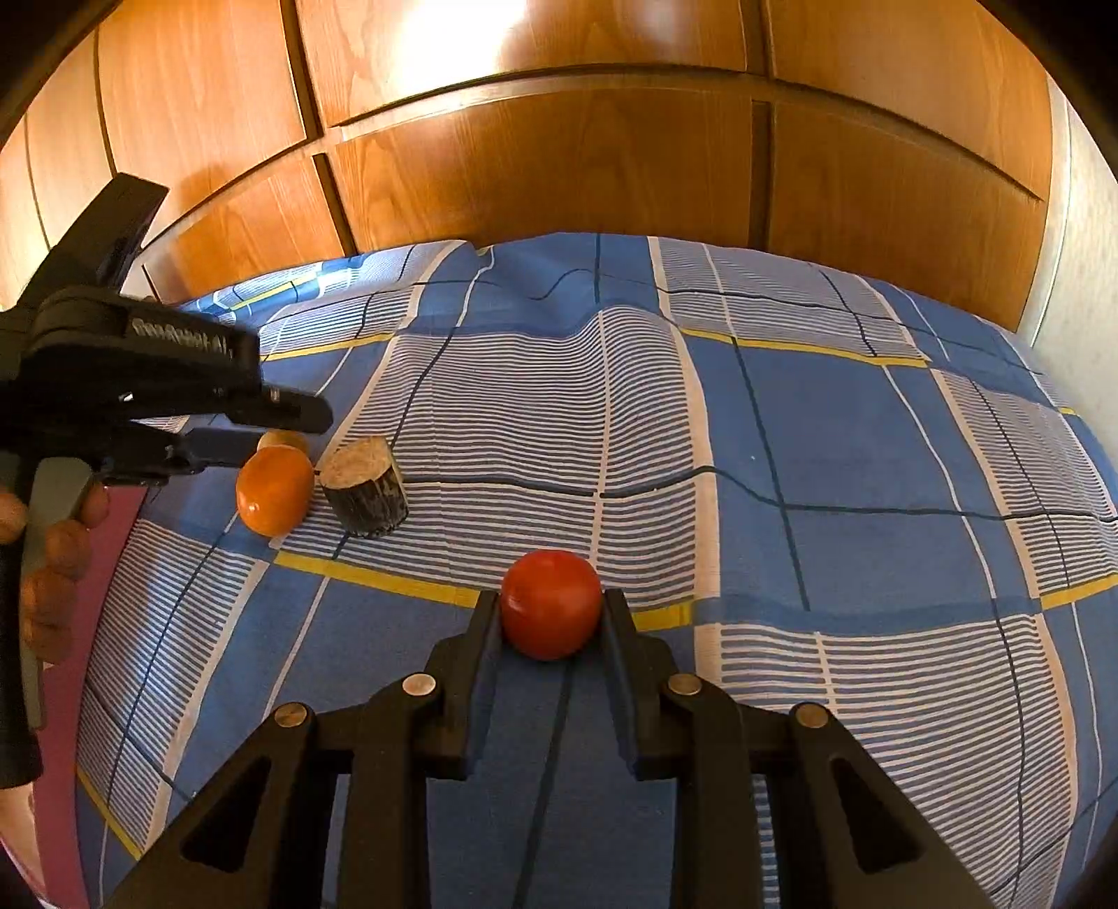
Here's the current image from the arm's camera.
Q1. Hey, how wide's the red tomato at pixel column 549, row 591?
A1. 2.6 centimeters

